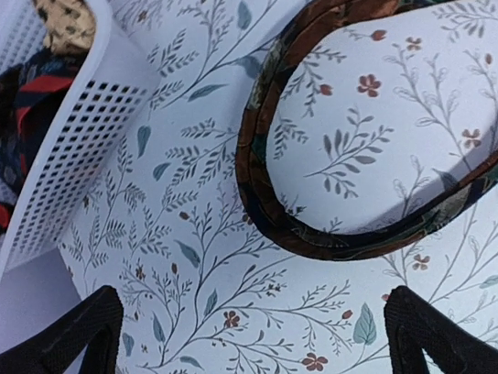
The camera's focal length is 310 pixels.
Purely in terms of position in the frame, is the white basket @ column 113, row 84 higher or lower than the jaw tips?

Higher.

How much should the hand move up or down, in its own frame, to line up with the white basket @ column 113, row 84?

Up 0.036 m.

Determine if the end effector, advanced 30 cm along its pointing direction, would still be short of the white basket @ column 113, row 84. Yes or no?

No.

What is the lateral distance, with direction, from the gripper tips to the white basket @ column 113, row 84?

Left 0.109 m.

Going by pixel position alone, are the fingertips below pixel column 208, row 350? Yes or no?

No.

